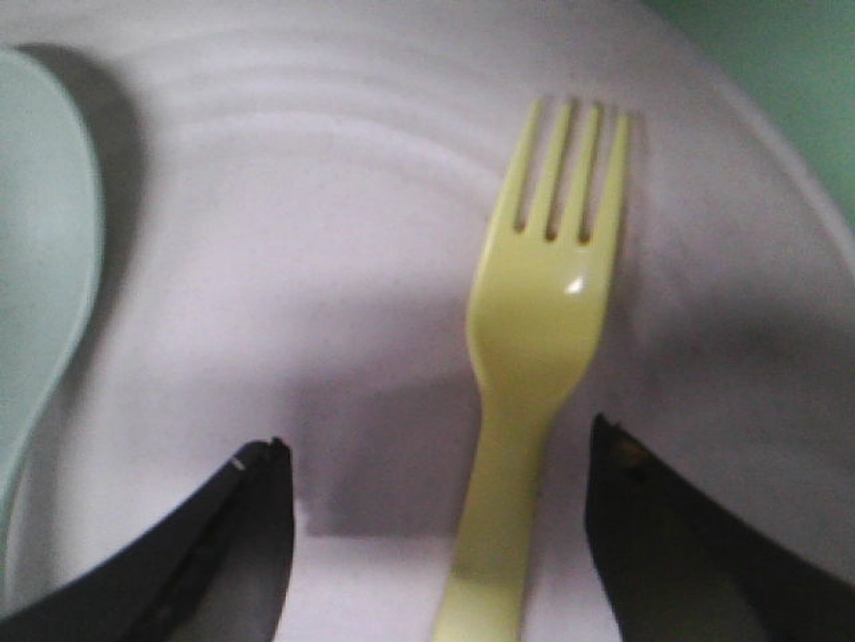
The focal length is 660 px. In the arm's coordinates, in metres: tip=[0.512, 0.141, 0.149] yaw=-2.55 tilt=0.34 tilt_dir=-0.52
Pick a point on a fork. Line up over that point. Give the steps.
Fork: at (539, 297)
Where the gripper would land: (454, 454)
Error right in the image ~ 0.017 m
Error up in the image ~ 0.033 m
Image right, in the arm's axes = (cos(yaw), sin(yaw)) = (cos(-2.55), sin(-2.55)) = (-0.830, -0.558)
Image up, in the arm's axes = (-sin(yaw), cos(yaw)) = (0.558, -0.830)
Move = error right * image right + error up * image up = 0.017 * (-0.830, -0.558) + 0.033 * (0.558, -0.830) = (0.004, -0.037) m
Target = tip + move = (0.512, 0.141) + (0.004, -0.037) = (0.516, 0.104) m
Distance to move = sqrt(0.004**2 + (-0.037)**2) = 0.037 m
Lined up to begin with (within 0.02 m)? 0.037 >= 0.02, so no
